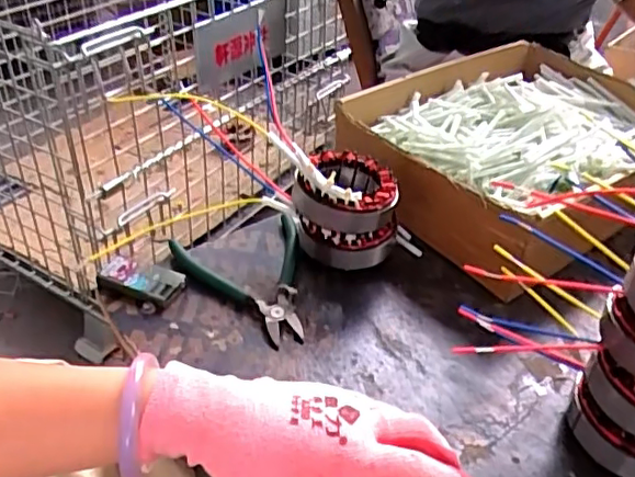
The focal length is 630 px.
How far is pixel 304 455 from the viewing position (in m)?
0.326

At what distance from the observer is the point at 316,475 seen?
0.327 m

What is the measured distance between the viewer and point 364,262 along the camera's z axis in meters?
0.544

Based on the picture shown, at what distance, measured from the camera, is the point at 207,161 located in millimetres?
1255

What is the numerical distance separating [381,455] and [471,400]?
5.78 inches

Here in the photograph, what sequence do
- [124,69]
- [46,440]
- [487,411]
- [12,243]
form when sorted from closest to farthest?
1. [46,440]
2. [487,411]
3. [124,69]
4. [12,243]

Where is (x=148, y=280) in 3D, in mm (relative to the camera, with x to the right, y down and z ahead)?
(-139, 34, 525)

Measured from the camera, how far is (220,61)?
110.2cm

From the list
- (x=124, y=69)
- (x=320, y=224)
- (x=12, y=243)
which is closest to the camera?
(x=320, y=224)

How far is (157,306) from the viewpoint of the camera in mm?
512

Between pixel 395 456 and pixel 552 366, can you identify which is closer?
pixel 395 456

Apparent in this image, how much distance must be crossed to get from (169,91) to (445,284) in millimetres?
694

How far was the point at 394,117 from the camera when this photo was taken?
64.4 centimetres

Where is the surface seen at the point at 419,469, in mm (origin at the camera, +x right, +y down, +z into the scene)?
(53, 121, 336)

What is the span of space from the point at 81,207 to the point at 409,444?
0.808 meters

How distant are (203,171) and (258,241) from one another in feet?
2.344

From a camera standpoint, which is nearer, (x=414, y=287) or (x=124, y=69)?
(x=414, y=287)

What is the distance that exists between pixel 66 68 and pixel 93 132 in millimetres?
119

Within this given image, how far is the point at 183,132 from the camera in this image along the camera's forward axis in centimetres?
107.7

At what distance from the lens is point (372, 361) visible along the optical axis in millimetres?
481

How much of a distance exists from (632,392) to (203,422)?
253mm

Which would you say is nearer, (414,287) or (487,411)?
(487,411)

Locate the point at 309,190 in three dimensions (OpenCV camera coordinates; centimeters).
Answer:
(-0.6, -4.0, 51.7)
